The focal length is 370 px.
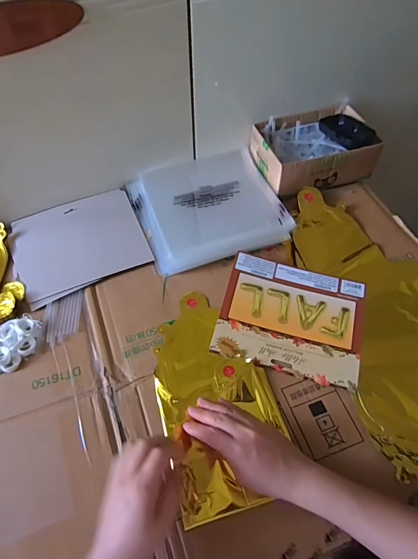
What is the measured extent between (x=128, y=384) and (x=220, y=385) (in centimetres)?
12.1

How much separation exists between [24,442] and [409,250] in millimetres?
618

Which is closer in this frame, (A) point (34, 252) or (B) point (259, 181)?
(A) point (34, 252)

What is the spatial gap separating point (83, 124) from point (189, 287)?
14.32 inches

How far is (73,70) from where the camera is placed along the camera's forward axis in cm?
61.7

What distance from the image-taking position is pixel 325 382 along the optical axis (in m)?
0.482

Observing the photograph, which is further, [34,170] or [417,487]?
[34,170]

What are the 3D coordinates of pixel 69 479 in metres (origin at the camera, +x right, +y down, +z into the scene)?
(-0.164, 0.234, 0.418)

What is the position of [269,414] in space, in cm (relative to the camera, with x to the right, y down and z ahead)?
(7.5, 16.9, 46.0)

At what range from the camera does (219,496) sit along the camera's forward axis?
1.363ft

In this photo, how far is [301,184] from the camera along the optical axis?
63.2 cm

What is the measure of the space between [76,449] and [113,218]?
0.367 metres

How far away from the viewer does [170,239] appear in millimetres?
587

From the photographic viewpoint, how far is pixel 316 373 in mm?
487

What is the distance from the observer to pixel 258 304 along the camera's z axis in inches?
20.86

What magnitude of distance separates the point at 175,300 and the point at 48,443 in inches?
9.76

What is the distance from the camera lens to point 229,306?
20.73 inches

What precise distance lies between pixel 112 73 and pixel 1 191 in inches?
10.94

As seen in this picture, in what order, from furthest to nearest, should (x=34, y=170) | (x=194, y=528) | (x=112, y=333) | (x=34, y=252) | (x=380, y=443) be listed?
(x=34, y=170) > (x=34, y=252) > (x=112, y=333) > (x=380, y=443) > (x=194, y=528)

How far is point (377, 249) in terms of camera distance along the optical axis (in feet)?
1.940

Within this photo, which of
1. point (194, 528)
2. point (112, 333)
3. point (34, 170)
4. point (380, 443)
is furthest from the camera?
point (34, 170)

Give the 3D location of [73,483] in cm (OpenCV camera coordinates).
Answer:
(-15.8, 23.7, 41.5)

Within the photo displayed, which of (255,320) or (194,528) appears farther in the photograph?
(255,320)
